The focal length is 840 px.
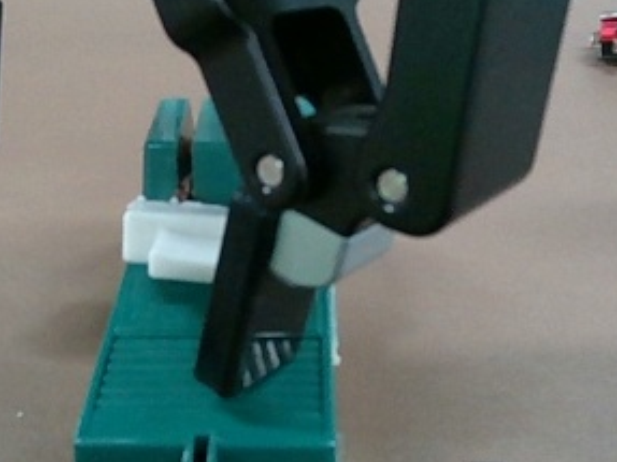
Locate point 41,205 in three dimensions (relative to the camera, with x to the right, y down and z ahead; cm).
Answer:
(-8.3, -0.8, 25.5)

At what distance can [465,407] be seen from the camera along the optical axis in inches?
7.17

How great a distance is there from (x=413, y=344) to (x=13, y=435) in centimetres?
9.2

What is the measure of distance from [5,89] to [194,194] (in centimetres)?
18.4

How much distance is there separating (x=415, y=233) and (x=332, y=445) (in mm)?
42

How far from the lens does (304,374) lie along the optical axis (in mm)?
146

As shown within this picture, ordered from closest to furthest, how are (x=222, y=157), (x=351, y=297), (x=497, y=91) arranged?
(x=497, y=91) < (x=222, y=157) < (x=351, y=297)

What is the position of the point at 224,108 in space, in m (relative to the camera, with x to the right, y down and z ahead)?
(-0.012, -0.018, 0.121)

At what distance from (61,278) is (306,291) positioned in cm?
10.3

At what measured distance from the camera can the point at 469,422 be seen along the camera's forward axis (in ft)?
0.585

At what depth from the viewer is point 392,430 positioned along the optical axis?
0.175 meters

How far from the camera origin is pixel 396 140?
0.352 feet

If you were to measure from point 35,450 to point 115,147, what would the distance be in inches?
5.62

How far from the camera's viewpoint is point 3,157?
282 millimetres

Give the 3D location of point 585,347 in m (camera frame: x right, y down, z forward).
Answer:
(0.065, 0.027, 0.200)

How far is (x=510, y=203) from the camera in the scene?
0.258 metres

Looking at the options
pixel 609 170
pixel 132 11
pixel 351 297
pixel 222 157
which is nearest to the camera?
pixel 222 157

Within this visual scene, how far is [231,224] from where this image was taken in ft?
0.425

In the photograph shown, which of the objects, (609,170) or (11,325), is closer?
(11,325)

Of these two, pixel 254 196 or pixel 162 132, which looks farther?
pixel 162 132

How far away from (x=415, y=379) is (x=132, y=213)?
75mm

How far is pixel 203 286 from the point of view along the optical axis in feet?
0.546
